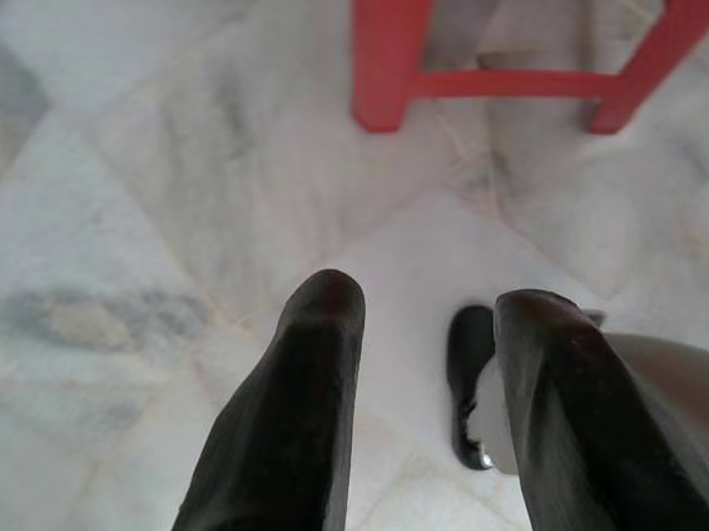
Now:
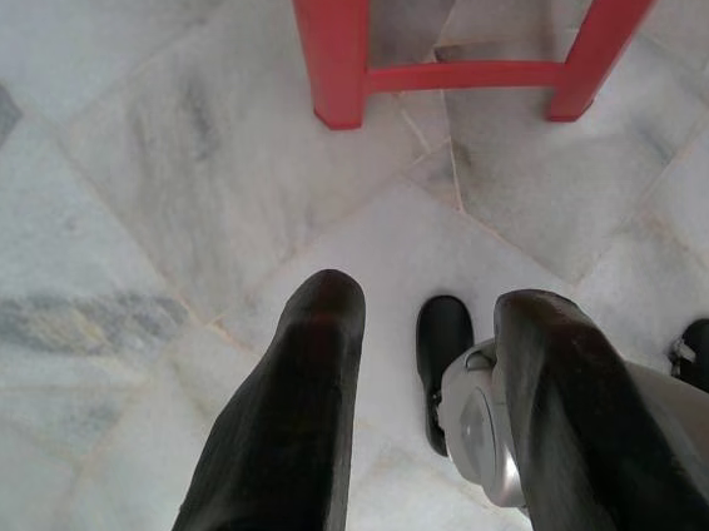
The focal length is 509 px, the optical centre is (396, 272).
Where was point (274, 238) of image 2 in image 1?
[306, 240]
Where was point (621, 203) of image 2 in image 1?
[659, 219]
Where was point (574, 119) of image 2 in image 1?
[615, 132]
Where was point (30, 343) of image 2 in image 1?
[51, 338]
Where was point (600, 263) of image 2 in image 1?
[635, 279]
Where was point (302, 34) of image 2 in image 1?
[357, 35]
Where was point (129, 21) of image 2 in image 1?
[166, 14]
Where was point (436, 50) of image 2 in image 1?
[479, 56]
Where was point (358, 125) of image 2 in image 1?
[396, 130]
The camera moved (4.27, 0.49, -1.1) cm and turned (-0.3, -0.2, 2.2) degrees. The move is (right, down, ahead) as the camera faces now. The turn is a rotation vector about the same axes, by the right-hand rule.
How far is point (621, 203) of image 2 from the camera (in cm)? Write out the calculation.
Same point in image 1: (659, 219)
Lens distortion: small
Without the rotation = (659, 219) rotated by (0.3, 0.2, -2.2) degrees = (659, 206)
Disparity in x = 659 - 621 = 38 px
Pixels from centre = 659 - 396 = 263 px
Depth = (focal length · move right - pixels from centre · move ahead) / disparity = (509 · 4.27 - 263 · (-1.1)) / 38 = (2173.43 - (-289.3)) / 38 = 2462.73 / 38 = 64.8 cm
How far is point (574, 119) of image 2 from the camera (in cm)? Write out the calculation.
Same point in image 1: (615, 132)
Lens distortion: small
Without the rotation = (615, 132) rotated by (0.3, 0.2, -2.2) degrees = (612, 121)
Disparity in x = 612 - 574 = 38 px
Pixels from centre = 612 - 396 = 216 px
Depth = (focal length · move right - pixels from centre · move ahead) / disparity = (509 · 4.27 - 216 · (-1.1)) / 38 = (2173.43 - (-237.6)) / 38 = 2411.03 / 38 = 63.4 cm
